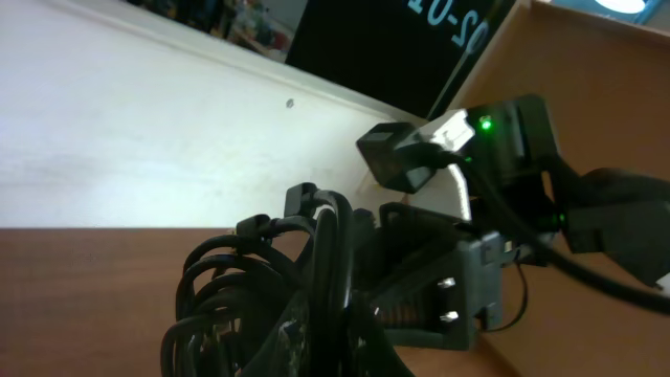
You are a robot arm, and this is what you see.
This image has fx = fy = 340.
is point x=359, y=27 nearer to camera compared to point x=448, y=341
[A] Yes
[B] No
-> B
Point x=421, y=23 — depth?
[A] 184.5 cm
[B] 277.3 cm
[C] 122.8 cm
[D] 81.7 cm
-> D
Range to point x=495, y=357?
[A] 87.5 cm
[B] 50.1 cm
-> A
Is it the case that point x=92, y=313 is closer to the camera than point x=559, y=53?
[A] No
[B] Yes
-> B
i need the depth for point x=486, y=70
[A] 98.0 cm
[B] 35.8 cm
[C] 162.0 cm
[D] 59.2 cm
-> A
